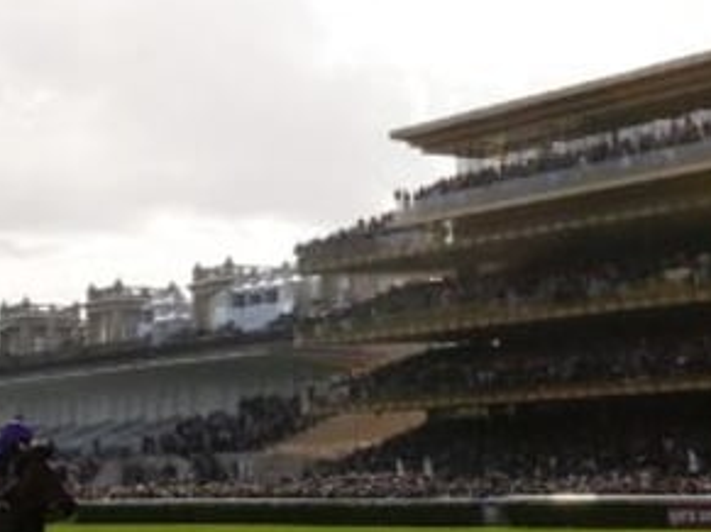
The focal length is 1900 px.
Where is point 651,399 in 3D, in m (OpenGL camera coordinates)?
(8.23, -3.71, -52.71)

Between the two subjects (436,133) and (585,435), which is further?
(436,133)

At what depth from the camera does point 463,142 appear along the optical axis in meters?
65.1

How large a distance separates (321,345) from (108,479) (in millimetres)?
9330

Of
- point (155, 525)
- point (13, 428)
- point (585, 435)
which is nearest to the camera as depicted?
point (13, 428)

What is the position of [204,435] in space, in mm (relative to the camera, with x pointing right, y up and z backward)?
(-5541, -6218, -69372)

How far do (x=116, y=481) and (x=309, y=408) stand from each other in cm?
858

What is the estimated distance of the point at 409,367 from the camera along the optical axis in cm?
6072

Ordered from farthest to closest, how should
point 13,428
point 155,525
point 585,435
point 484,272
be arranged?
1. point 484,272
2. point 585,435
3. point 155,525
4. point 13,428

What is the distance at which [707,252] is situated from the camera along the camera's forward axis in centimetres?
5256

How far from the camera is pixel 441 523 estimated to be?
39228mm

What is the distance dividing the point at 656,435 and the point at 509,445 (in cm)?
559

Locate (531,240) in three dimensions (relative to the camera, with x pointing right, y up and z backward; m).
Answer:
(5.45, 0.79, -58.87)

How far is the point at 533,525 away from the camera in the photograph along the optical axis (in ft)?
122

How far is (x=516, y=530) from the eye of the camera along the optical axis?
115ft

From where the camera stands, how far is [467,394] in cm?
5606

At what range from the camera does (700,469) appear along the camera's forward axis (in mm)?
45536

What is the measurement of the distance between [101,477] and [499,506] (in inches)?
1272

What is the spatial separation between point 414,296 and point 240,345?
50.9 feet

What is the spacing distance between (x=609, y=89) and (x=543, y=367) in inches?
351

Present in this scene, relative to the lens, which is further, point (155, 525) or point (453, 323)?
point (453, 323)

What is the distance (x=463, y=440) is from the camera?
5620 cm

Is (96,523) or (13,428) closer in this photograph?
(13,428)
